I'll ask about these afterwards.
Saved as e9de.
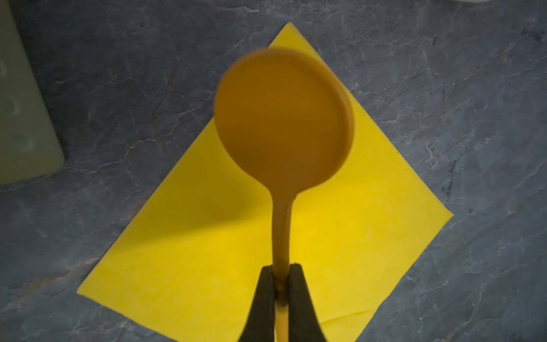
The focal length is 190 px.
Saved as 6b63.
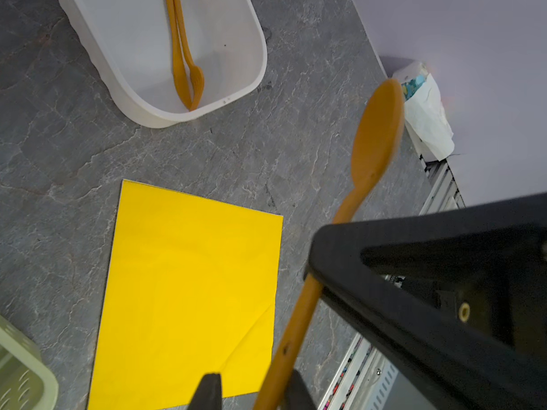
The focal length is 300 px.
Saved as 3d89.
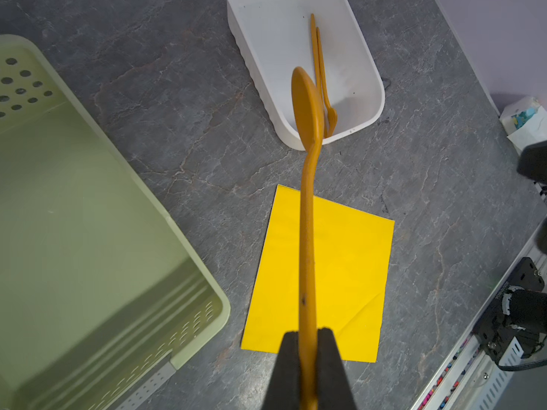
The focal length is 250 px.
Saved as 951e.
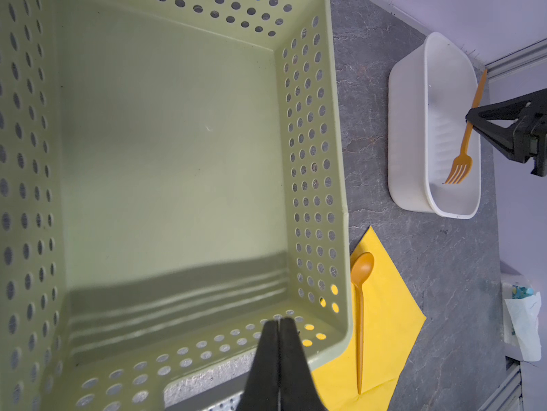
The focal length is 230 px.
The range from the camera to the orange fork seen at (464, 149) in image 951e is 34.4 centimetres.
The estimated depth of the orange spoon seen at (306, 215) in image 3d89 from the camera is 10.3 centimetres.
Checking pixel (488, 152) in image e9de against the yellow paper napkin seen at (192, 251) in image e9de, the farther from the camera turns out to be pixel (488, 152) in image e9de.
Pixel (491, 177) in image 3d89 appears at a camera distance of 45.4 centimetres.
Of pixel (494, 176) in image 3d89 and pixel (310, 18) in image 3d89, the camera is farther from pixel (494, 176) in image 3d89.
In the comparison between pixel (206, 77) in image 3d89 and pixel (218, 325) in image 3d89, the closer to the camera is pixel (218, 325) in image 3d89.
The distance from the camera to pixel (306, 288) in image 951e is 23.7 centimetres.
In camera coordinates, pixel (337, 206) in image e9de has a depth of 14.6 centimetres.
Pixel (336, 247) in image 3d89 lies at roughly 36.3 centimetres from the camera.
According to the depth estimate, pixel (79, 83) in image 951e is 17.6 centimetres from the camera.
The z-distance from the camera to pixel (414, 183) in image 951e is 30.9 centimetres.
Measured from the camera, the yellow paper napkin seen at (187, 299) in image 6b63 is 30.7 centimetres away.
